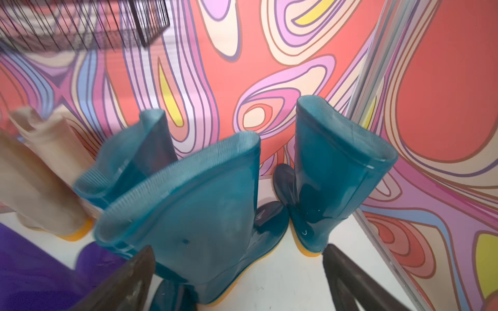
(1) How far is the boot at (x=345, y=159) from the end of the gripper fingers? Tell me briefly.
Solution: Something like 17.4 cm.
